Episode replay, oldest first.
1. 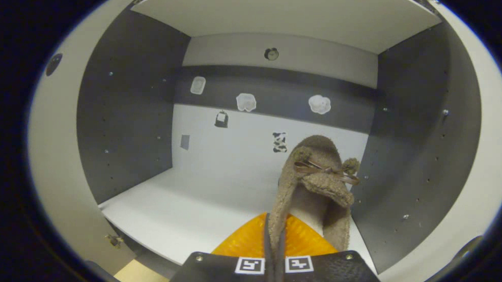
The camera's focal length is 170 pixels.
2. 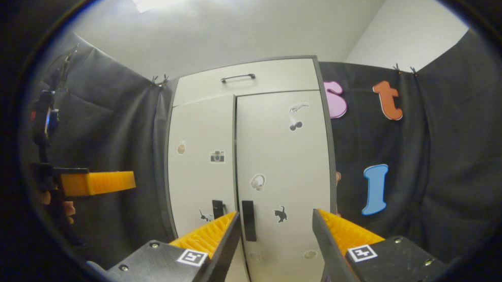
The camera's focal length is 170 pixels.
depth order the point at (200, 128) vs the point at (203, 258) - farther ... The point at (200, 128)
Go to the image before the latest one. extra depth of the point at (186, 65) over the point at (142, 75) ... 10.0 centimeters
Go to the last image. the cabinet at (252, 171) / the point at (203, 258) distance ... 35.5 centimeters
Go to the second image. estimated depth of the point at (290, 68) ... 46.8 centimeters
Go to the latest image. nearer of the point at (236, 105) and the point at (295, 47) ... The point at (236, 105)
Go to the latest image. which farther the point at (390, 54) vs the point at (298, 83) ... The point at (390, 54)
